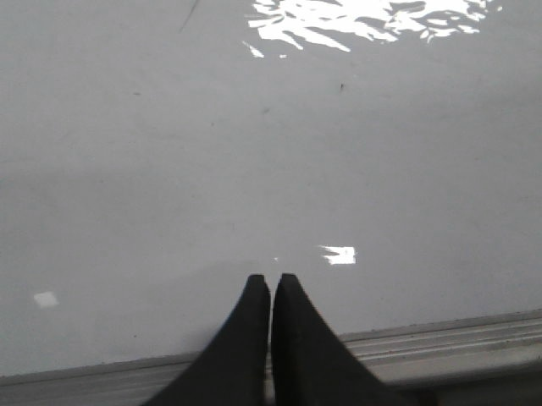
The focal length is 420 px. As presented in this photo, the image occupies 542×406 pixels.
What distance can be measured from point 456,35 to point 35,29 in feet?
0.56

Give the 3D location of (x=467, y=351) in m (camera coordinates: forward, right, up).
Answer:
(0.159, 0.074, -0.062)

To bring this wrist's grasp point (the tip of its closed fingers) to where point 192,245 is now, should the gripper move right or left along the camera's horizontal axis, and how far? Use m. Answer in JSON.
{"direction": "left", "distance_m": 0.030}

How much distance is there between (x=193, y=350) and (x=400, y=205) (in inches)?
3.80

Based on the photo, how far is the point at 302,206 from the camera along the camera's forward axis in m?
0.16

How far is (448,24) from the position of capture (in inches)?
6.81

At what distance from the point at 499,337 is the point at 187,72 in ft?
0.52

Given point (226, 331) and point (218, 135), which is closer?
point (226, 331)

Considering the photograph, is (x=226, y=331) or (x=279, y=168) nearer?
(x=226, y=331)

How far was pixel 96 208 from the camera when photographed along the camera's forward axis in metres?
0.16

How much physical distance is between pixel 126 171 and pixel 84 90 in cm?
3.6

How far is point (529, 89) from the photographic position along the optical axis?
17.2cm

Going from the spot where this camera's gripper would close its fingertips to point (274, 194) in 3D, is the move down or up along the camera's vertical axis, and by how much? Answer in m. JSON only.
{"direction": "up", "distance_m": 0.030}

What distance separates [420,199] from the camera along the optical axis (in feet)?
0.54

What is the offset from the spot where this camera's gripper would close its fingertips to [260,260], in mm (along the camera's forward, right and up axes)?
(45, -4, 4)

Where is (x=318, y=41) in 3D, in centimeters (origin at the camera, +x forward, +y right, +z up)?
(17.1, 1.9, 5.9)

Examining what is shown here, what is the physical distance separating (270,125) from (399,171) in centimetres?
5.4

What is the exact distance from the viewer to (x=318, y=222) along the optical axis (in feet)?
0.54

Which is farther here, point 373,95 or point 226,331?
point 373,95

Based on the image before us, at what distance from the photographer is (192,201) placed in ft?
0.53

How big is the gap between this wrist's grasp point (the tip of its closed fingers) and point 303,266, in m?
0.05

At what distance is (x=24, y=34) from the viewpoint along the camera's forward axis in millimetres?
167

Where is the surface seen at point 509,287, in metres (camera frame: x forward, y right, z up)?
(0.164, 0.093, -0.039)

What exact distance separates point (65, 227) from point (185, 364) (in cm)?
6.8

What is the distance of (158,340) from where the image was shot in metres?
0.16
